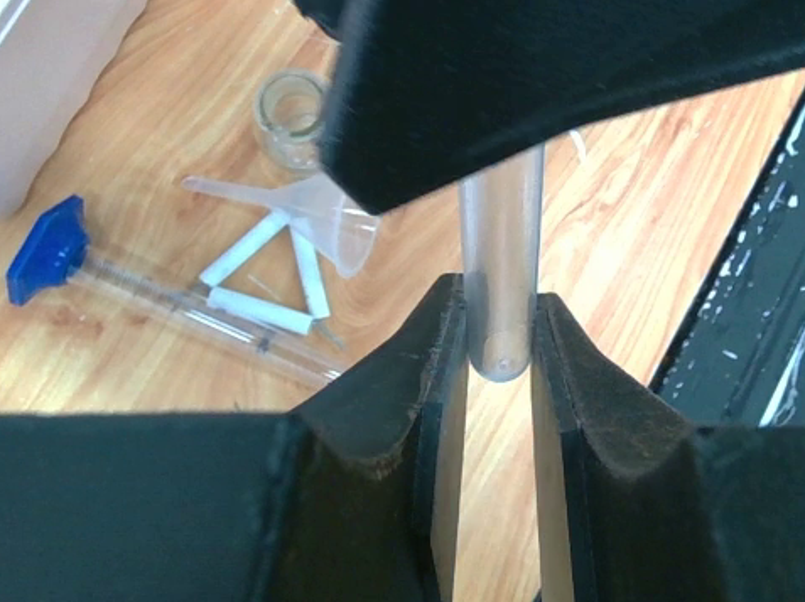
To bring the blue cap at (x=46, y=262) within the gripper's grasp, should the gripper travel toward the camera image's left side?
Yes
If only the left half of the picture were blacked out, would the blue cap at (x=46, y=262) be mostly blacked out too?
Yes
